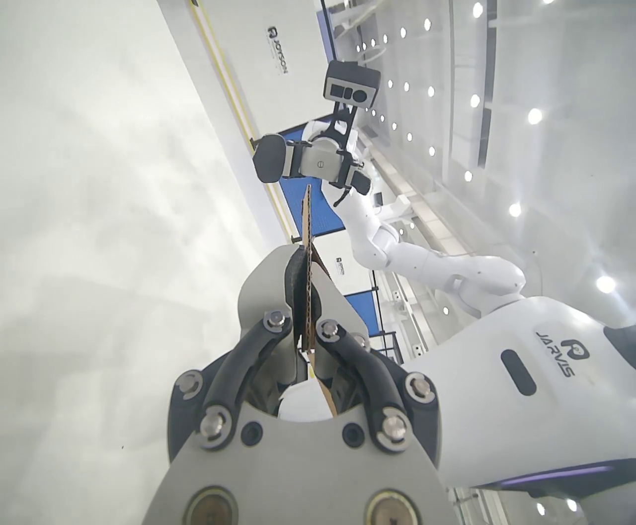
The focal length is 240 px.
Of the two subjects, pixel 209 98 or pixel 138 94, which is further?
pixel 209 98

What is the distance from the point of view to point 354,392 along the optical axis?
0.077 metres

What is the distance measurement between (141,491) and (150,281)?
0.215 metres

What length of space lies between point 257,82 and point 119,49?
2752 millimetres

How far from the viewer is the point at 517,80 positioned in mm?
3120

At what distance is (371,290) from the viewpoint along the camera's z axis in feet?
13.809

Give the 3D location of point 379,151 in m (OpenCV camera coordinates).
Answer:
(2.236, -3.419, 6.946)

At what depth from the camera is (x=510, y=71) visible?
3175mm

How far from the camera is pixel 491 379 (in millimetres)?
347

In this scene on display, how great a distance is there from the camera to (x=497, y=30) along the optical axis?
10.174 feet

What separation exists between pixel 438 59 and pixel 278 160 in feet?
20.164

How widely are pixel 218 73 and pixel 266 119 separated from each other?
639 mm

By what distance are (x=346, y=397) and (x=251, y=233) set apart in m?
0.620

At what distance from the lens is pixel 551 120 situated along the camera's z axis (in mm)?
2871

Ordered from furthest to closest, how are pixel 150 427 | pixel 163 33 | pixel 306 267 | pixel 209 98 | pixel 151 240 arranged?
1. pixel 209 98
2. pixel 163 33
3. pixel 151 240
4. pixel 150 427
5. pixel 306 267

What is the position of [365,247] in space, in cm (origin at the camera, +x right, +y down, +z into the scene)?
(14.7, -4.7, 56.7)

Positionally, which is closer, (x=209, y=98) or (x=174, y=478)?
(x=174, y=478)

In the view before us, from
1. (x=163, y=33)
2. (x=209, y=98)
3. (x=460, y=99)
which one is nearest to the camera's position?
(x=163, y=33)

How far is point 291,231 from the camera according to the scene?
3.801 m

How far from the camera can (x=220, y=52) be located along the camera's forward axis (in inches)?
90.71

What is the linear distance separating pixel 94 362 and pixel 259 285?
0.669 ft

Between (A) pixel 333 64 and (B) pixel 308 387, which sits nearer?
(A) pixel 333 64

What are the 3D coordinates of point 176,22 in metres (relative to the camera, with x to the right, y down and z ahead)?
(-0.990, -1.902, 1.687)
